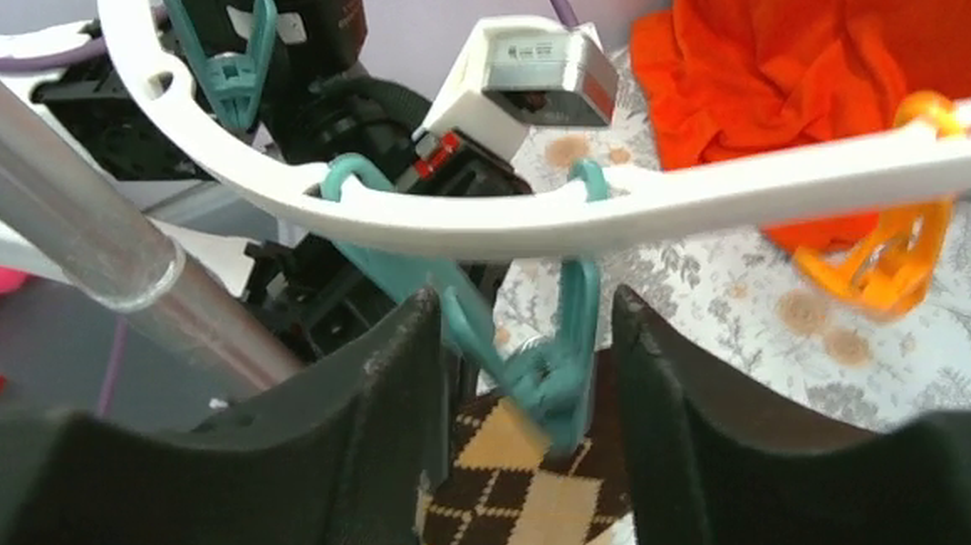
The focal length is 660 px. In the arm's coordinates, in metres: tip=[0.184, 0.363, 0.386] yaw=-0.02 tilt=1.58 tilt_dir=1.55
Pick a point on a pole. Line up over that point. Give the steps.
Pole: pixel (57, 203)
Spot straight below the gripper: (549, 354)
Error right in the image ≈ -0.091 m
Error up in the image ≈ 0.009 m
Image right, in the arm's axes = (cos(yaw), sin(yaw)) = (cos(-0.02), sin(-0.02)) = (1.000, -0.020)
Image up, in the arm's axes = (-sin(yaw), cos(yaw)) = (0.020, 1.000)
Move = error right · image right + error up · image up = -0.091 · (1.000, -0.020) + 0.009 · (0.020, 1.000) = (-0.091, 0.011) m
Goal = tip + move = (0.184, 0.363) + (-0.091, 0.011) = (0.093, 0.374) m
Distance to move = √((-0.091)² + 0.011²) = 0.092 m
Lined up to begin with (within 0.02 m)? 0.092 ≥ 0.02, so no
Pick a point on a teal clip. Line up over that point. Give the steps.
Teal clip: pixel (240, 69)
Spot straight below the gripper: (549, 354)
Error right in the image ≈ -0.110 m
Error up in the image ≈ 0.118 m
Image right, in the arm's axes = (cos(yaw), sin(yaw)) = (cos(-0.02), sin(-0.02)) = (1.000, -0.020)
Image up, in the arm's axes = (-sin(yaw), cos(yaw)) = (0.020, 1.000)
Move = error right · image right + error up · image up = -0.110 · (1.000, -0.020) + 0.118 · (0.020, 1.000) = (-0.108, 0.120) m
Goal = tip + move = (0.184, 0.363) + (-0.108, 0.120) = (0.076, 0.483) m
Distance to move = √((-0.108)² + 0.120²) = 0.161 m
Lined up to begin with (within 0.02 m)? 0.161 ≥ 0.02, so no
